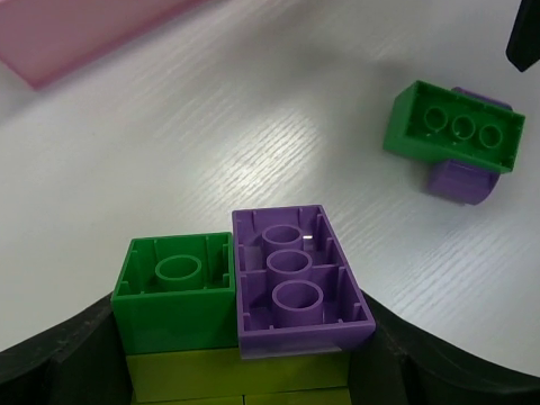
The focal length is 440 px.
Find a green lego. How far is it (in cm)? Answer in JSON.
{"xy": [439, 124], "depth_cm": 22.9}
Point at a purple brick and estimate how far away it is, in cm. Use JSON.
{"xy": [300, 304], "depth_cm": 12.0}
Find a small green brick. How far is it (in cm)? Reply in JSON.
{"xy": [196, 374], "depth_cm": 12.9}
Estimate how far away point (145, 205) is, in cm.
24.0
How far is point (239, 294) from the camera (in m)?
0.11
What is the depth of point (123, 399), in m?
0.12
